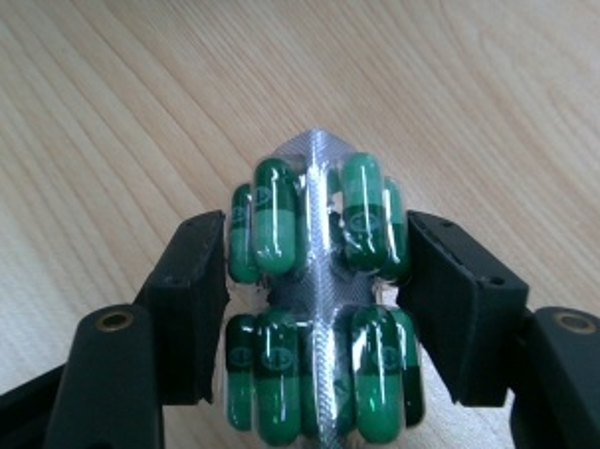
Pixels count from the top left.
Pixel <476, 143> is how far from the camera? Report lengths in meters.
approx. 0.154 meters

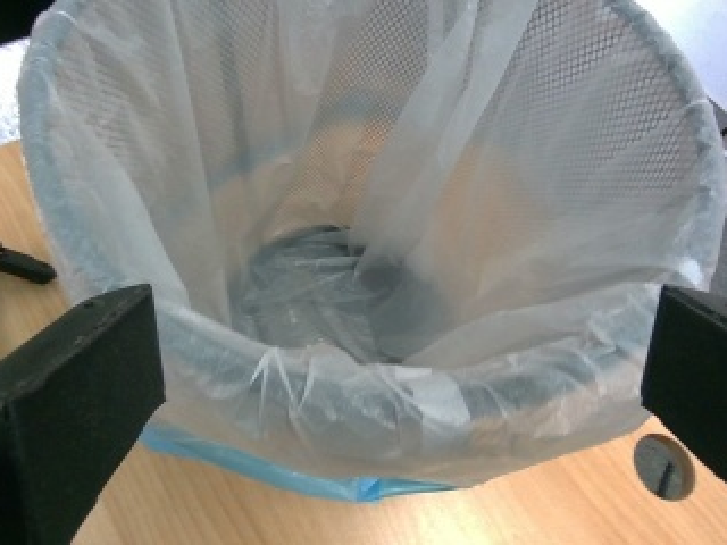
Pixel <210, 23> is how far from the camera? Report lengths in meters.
approx. 0.225 meters

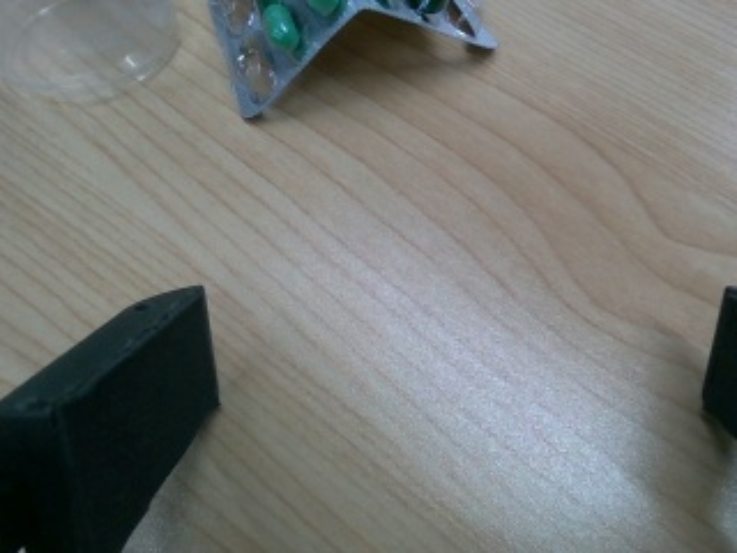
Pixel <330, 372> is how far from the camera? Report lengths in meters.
approx. 0.099 meters

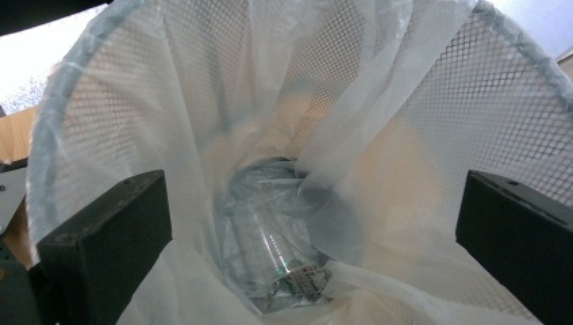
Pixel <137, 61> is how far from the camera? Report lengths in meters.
approx. 0.145 meters

